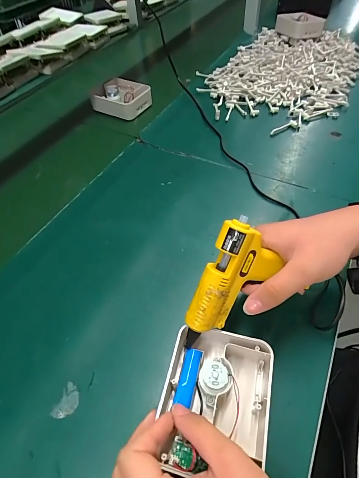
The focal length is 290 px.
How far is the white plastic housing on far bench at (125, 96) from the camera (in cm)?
69.1
